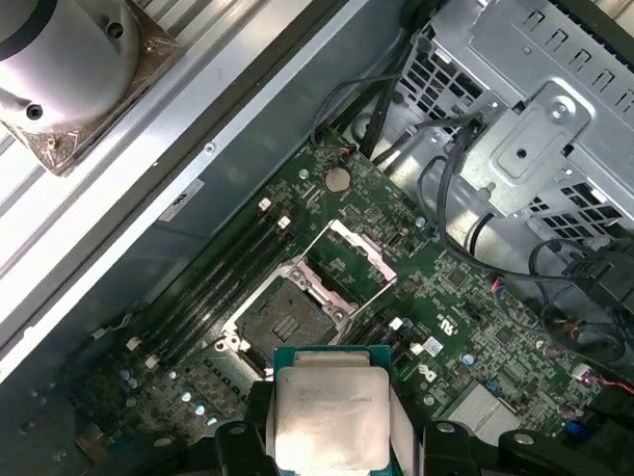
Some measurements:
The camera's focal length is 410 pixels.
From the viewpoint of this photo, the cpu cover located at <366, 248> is 32.8 cm away.
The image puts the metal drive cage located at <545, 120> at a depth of 25.4 cm.
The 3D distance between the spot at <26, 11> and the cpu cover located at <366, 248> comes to 27.9 cm.
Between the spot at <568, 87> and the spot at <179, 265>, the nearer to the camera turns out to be the spot at <568, 87>.
